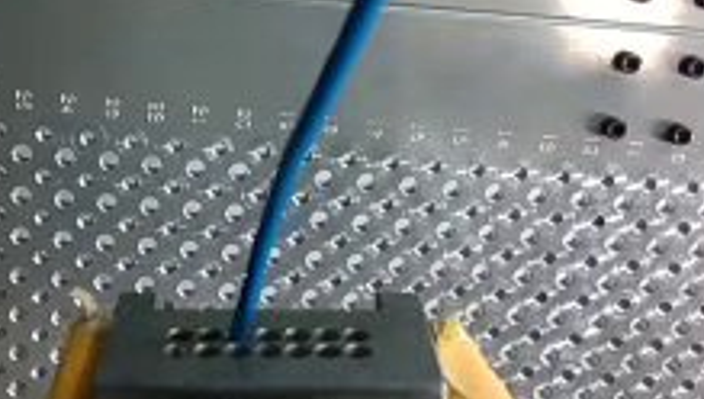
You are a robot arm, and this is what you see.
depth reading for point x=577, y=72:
17.6 inches
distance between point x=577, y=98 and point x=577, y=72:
0.5 inches
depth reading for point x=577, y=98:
17.7 inches
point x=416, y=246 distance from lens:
18.2 inches
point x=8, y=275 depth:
17.6 inches
